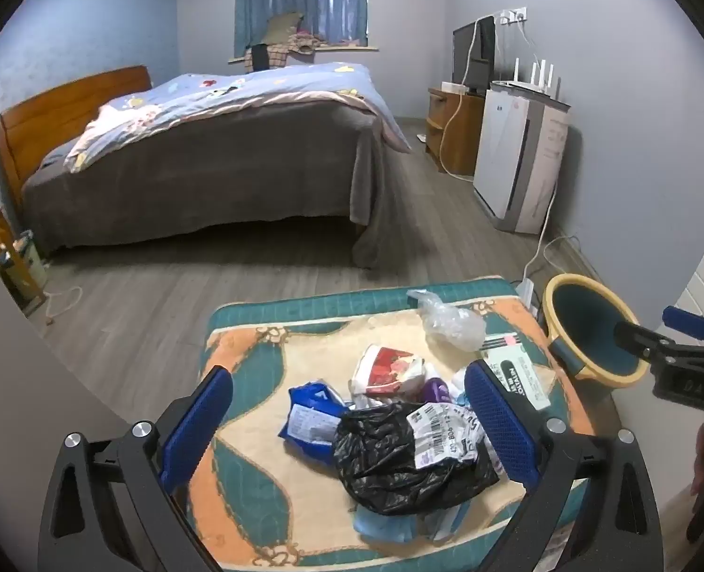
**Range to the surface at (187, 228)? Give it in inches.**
35.1 inches

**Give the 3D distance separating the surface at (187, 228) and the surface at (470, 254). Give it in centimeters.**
100.5 centimeters

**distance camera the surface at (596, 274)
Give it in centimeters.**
76.4 centimeters

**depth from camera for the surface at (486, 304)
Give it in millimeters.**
436 millimeters

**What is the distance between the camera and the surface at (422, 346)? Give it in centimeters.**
39.3 centimeters

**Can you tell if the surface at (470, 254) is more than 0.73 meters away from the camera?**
yes

